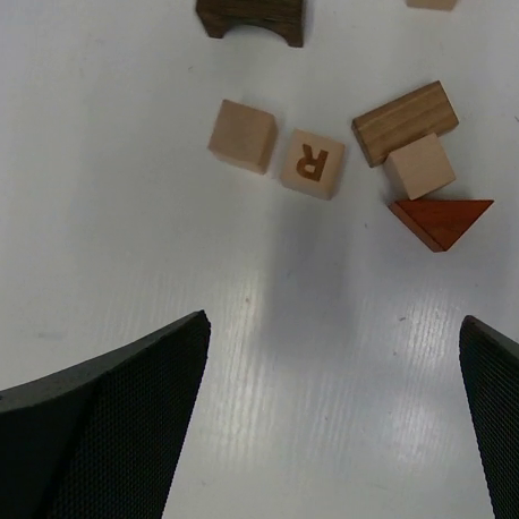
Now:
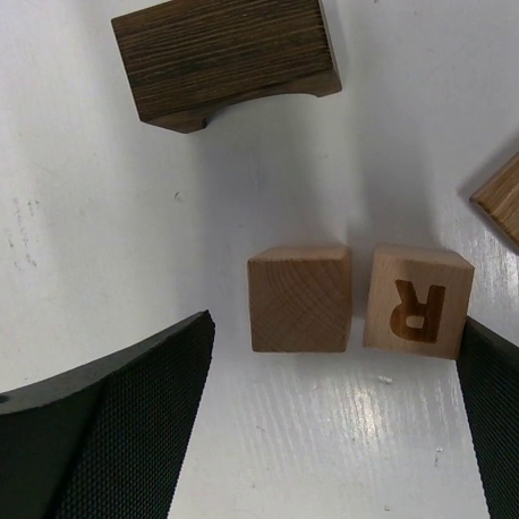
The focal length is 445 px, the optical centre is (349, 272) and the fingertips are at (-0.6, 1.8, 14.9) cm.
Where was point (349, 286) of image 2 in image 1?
[275, 136]
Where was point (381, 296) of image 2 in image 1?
[293, 153]
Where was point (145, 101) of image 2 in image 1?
[201, 2]
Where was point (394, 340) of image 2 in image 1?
[297, 176]
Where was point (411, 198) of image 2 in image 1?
[322, 114]
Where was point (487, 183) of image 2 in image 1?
[362, 116]
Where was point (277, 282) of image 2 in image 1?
[235, 114]
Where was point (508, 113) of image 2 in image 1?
[382, 87]
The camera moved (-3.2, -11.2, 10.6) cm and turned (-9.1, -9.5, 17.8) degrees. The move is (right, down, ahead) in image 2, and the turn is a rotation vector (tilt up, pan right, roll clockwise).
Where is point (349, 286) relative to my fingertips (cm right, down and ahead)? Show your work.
Match in image 1: (275, 136)
Lens distortion: small
Without the rotation = (275, 136) rotated by (9.1, 9.5, -17.8) degrees = (296, 79)
Disparity in y = 79 − 286 = -207 px
Pixels from centre = 79 − 272 = -193 px
Depth = (focal length × move down − pixels from centre × move ahead) ÷ disparity = (445 × (-11.2) − (-193) × 10.6) ÷ (-207) = (-4984 − (-2045.8)) ÷ (-207) = -2938.2 ÷ (-207) = 14.2 cm
Right of the camera = (x − centre x) × depth ÷ focal length = (349 − 349) × 14.2 ÷ 445 = 0.0 cm
Down from the camera = (y − centre y) × depth ÷ focal length = (286 − 272) × 14.2 ÷ 445 = 0.4 cm
From the fingertips = (right, down, depth) − fingertips = (0.0, 0.4, 14.2) − (-0.6, 1.8, 14.9) = (0.6, -1.4, -0.7) cm
Would closing now pinch that exact spot? maybe
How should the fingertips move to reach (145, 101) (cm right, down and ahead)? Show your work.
Match in image 1: (201, 2)
Lens distortion: small
Without the rotation = (201, 2) rotated by (9.1, 9.5, -17.8) degrees = (179, -32)
Disparity in y = -32 − 101 = -133 px
Pixels from centre = -32 − 272 = -304 px
Depth = (focal length × move down − pixels from centre × move ahead) ÷ disparity = (445 × (-11.2) − (-304) × 10.6) ÷ (-133) = (-4984 − (-3222.4)) ÷ (-133) = -1761.6 ÷ (-133) = 13.2 cm
Right of the camera = (x − centre x) × depth ÷ focal length = (145 − 349) × 13.2 ÷ 445 = -6.1 cm
Down from the camera = (y − centre y) × depth ÷ focal length = (101 − 272) × 13.2 ÷ 445 = -5.1 cm
From the fingertips = (right, down, depth) − fingertips = (-6.1, -5.1, 13.2) − (-0.6, 1.8, 14.9) = (-5.5, -6.9, -1.7) cm
Would closing now pinch that exact spot? no
